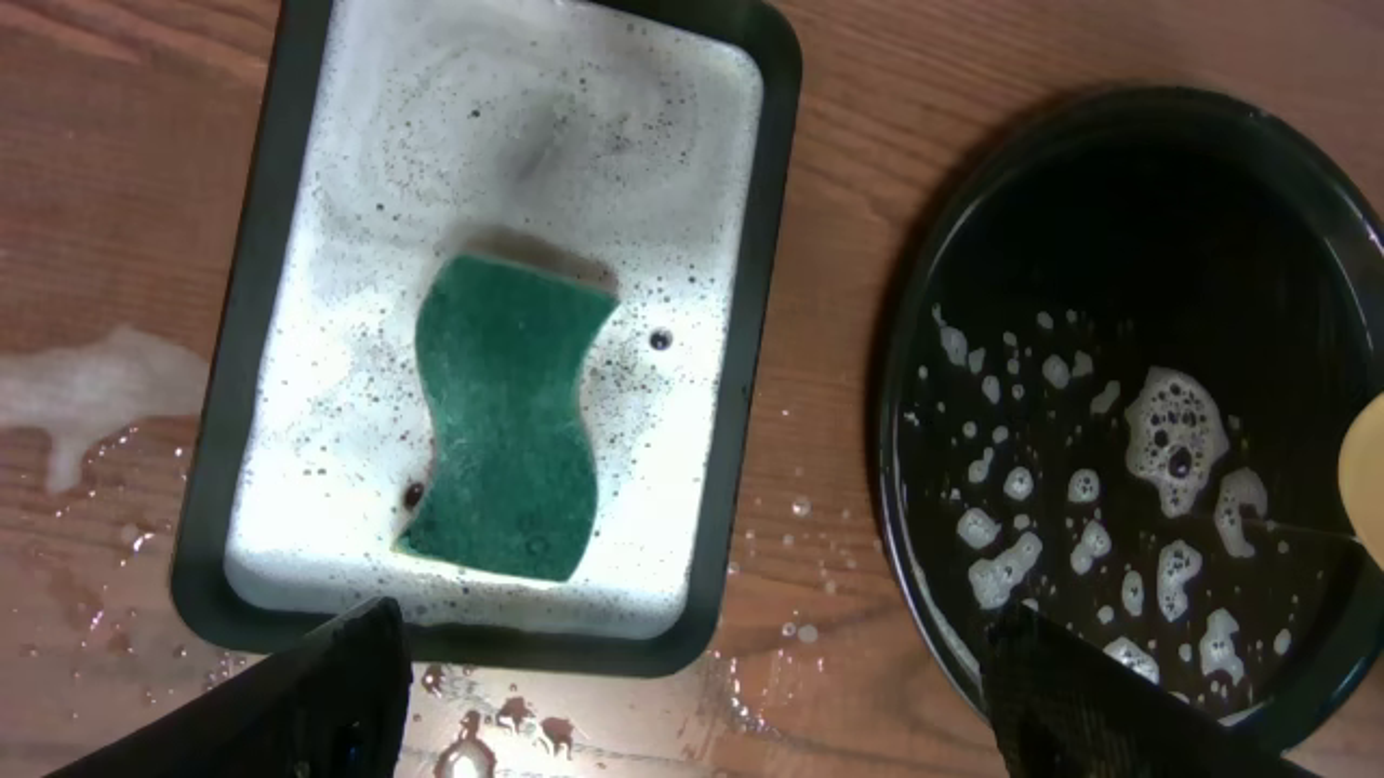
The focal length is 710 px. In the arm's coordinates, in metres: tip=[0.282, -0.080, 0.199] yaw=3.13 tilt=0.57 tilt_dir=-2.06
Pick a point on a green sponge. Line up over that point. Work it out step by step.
Green sponge: at (511, 320)
Going straight down, the gripper lands at: (561, 497)
Error right in the image ≈ -0.020 m
Error up in the image ≈ 0.065 m
Image right, in the arm's axes = (cos(yaw), sin(yaw)) = (cos(3.13), sin(3.13)) = (-1.000, 0.012)
Image up, in the arm's axes = (-sin(yaw), cos(yaw)) = (-0.012, -1.000)
Move = error right × image right + error up × image up = -0.020 × (-1.000, 0.012) + 0.065 × (-0.012, -1.000) = (0.019, -0.065) m
Target = tip + move = (0.282, -0.080) + (0.019, -0.065) = (0.301, -0.145) m
Length of the move = √(0.019² + (-0.065)²) = 0.068 m
Lined up before moving (within 0.02 m)? 0.068 ≥ 0.02, so no
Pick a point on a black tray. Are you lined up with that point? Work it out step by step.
Black tray: at (247, 627)
Going straight down, the gripper lands at: (561, 497)
Error right in the image ≈ -0.106 m
Error up in the image ≈ -0.043 m
Image right, in the arm's axes = (cos(yaw), sin(yaw)) = (cos(3.13), sin(3.13)) = (-1.000, 0.012)
Image up, in the arm's axes = (-sin(yaw), cos(yaw)) = (-0.012, -1.000)
Move = error right × image right + error up × image up = -0.106 × (-1.000, 0.012) + (-0.043) × (-0.012, -1.000) = (0.107, 0.042) m
Target = tip + move = (0.282, -0.080) + (0.107, 0.042) = (0.389, -0.038) m
Length of the move = √(0.107² + 0.042²) = 0.115 m
Lined up (within 0.02 m)? 0.115 ≥ 0.02, so no
